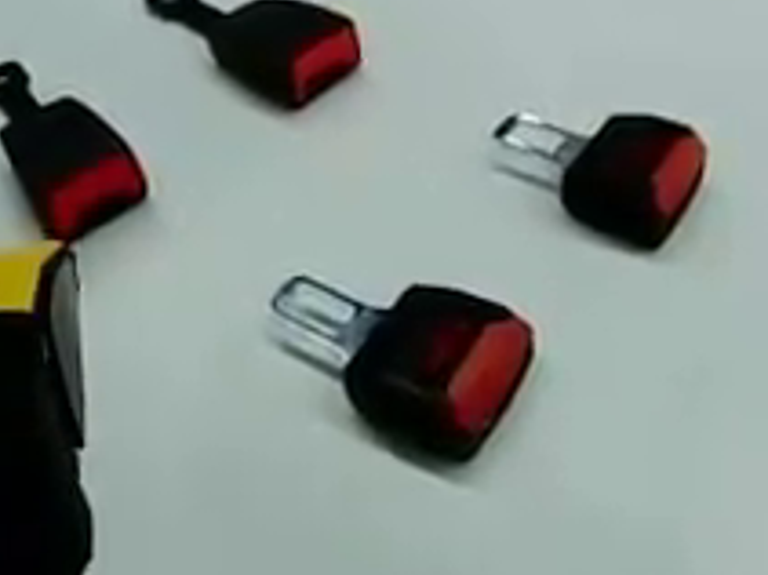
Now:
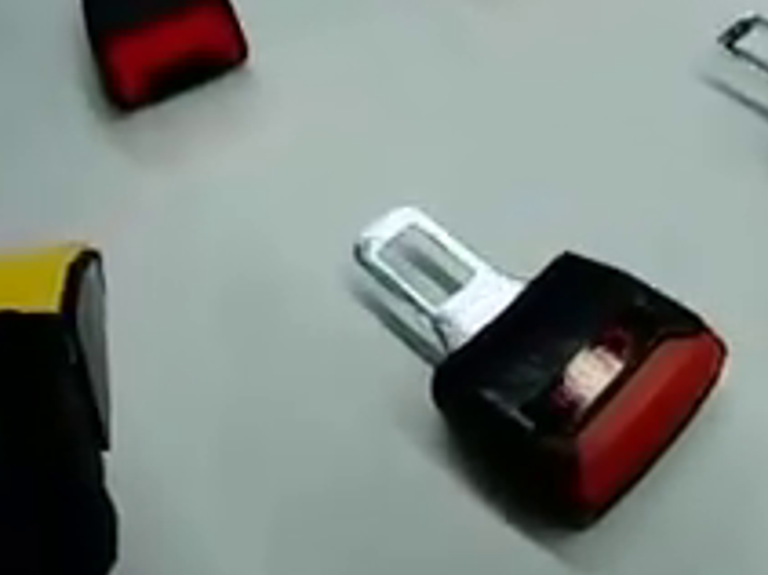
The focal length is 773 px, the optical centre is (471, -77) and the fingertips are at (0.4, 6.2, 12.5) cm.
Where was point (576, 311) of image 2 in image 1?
[430, 316]
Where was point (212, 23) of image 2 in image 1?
[119, 169]
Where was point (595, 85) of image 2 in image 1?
[407, 179]
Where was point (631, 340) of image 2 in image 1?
[471, 329]
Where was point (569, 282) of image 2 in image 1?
[419, 301]
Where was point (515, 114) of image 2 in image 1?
[354, 206]
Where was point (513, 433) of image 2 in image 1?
[406, 399]
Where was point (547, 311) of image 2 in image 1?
[409, 321]
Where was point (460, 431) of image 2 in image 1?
[365, 409]
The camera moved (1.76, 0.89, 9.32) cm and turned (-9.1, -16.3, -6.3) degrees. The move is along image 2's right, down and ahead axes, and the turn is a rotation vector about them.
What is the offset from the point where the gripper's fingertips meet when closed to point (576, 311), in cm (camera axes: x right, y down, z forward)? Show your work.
In image 1: (430, 316)
Lens distortion: too large to triangulate
Depth by eye ≈ 14.5 cm
Right of the camera ≈ 2.2 cm
Down from the camera ≈ 8.1 cm
Offset = (right, down, depth) - fingertips = (2.2, 8.1, 14.5) - (0.4, 6.2, 12.5) = (1.8, 1.9, 2.0) cm
Between the fingers? no
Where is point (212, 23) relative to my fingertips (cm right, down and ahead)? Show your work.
In image 1: (119, 169)
Lens distortion: too large to triangulate
Depth by eye ≈ 24.1 cm
Right of the camera ≈ -8.5 cm
Down from the camera ≈ 3.3 cm
Offset = (right, down, depth) - fingertips = (-8.5, 3.3, 24.1) - (0.4, 6.2, 12.5) = (-8.9, -2.9, 11.6) cm
Between the fingers? no
